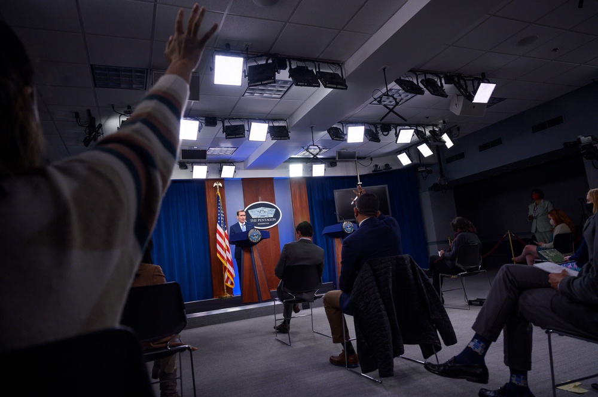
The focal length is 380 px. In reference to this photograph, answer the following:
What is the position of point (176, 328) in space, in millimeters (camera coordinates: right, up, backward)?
(-774, -826, -2387)

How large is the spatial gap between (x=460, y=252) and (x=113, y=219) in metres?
5.14

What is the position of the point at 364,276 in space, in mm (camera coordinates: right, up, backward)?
(441, -524, -2539)

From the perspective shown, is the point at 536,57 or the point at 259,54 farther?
the point at 536,57

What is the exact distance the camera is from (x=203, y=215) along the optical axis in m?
9.27

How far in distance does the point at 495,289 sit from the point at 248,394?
182 cm

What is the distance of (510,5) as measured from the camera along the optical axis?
424cm

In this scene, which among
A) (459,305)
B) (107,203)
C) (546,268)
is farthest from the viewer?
(459,305)

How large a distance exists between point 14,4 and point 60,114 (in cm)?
252

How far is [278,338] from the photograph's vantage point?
4453mm

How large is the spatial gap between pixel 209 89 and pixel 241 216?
3.82m

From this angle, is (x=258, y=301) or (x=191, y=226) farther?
(x=191, y=226)

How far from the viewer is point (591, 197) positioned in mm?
2994

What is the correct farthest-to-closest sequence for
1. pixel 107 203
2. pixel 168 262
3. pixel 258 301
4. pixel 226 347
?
pixel 168 262
pixel 258 301
pixel 226 347
pixel 107 203

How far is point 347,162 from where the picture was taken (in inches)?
431

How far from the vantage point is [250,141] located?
23.6 feet

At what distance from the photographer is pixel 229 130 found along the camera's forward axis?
638 centimetres

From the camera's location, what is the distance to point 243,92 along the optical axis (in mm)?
5613

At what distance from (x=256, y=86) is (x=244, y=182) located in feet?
17.7

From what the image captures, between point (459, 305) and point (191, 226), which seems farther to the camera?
point (191, 226)

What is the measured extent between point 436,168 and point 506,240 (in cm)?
291

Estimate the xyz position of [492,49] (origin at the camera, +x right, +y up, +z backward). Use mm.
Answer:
(2681, 2063, -5223)

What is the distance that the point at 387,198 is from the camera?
32.9ft
